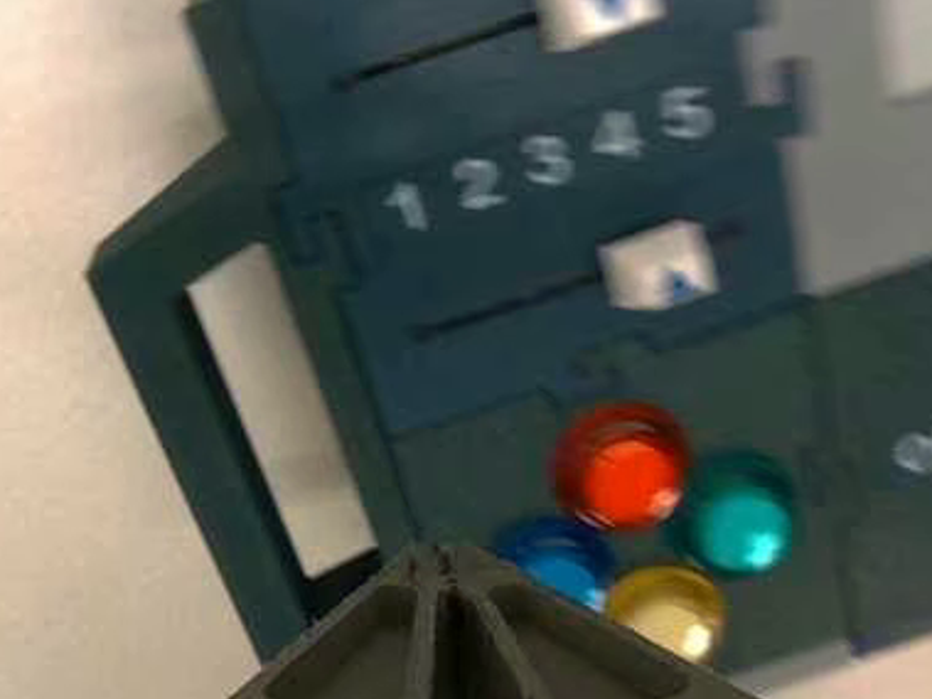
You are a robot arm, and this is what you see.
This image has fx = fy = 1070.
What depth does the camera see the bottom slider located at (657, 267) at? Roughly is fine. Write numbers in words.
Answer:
Twenty-three centimetres
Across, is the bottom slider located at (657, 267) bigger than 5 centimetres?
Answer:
No
